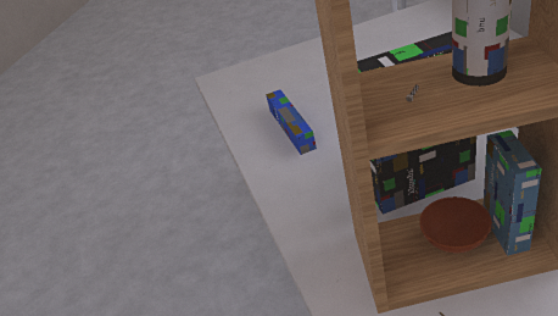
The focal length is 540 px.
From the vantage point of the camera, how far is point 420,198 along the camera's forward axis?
0.965 metres

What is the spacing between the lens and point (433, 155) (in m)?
0.914

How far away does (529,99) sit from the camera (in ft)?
2.029

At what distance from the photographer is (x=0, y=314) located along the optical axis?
73.75 inches

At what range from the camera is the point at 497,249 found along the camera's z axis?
2.696ft

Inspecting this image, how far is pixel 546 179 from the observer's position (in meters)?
0.764

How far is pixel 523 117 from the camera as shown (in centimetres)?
60.5

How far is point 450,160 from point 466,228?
0.435ft

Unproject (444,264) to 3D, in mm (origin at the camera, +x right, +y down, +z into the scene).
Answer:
(264, 168, 824)

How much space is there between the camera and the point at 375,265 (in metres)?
0.734

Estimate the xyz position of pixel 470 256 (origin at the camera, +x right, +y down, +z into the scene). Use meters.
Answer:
(0.307, 0.158, 0.823)

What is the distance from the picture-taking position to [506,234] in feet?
2.595

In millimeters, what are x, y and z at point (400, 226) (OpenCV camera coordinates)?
(211, 118, 906)
